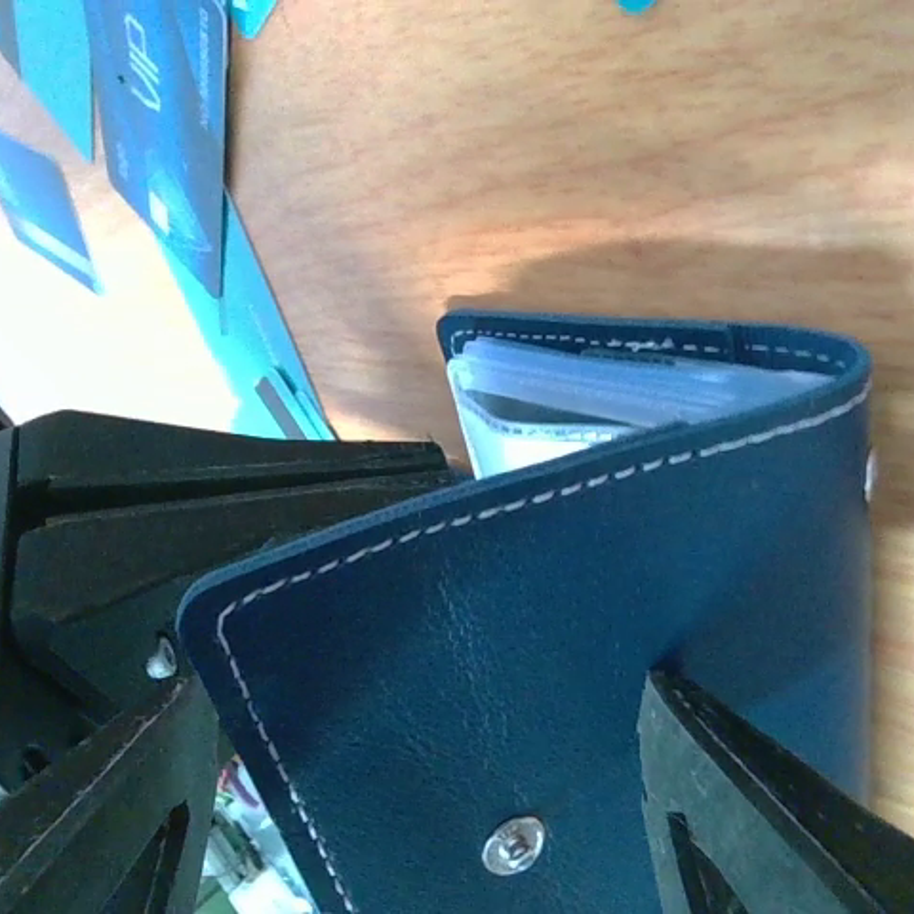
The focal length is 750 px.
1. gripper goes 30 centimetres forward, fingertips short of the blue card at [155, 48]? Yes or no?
No
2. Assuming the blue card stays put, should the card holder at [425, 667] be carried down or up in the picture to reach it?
up
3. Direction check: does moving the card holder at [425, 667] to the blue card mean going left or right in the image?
left
